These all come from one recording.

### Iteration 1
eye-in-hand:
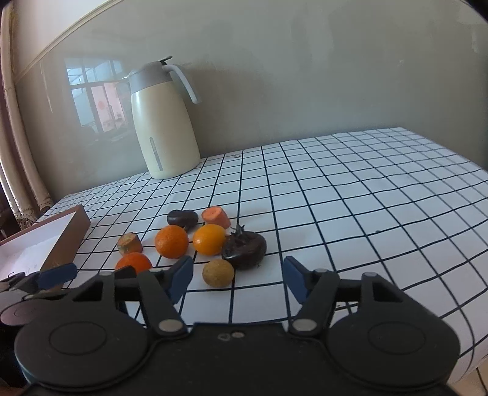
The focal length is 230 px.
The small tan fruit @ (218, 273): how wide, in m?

0.03 m

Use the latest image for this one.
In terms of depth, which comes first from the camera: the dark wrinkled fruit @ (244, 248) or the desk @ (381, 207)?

the dark wrinkled fruit


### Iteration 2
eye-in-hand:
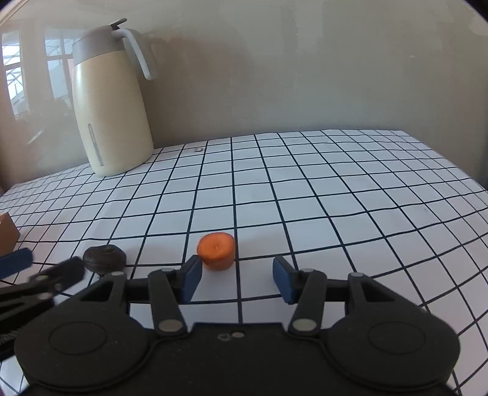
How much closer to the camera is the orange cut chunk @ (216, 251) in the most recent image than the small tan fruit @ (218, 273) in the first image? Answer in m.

0.04 m

